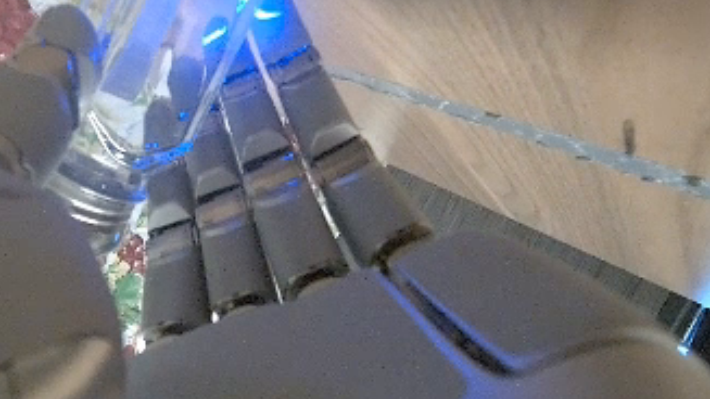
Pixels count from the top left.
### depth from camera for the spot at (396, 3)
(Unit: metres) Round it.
0.16

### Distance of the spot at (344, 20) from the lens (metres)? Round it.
0.19

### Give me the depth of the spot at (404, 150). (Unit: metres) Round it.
0.38

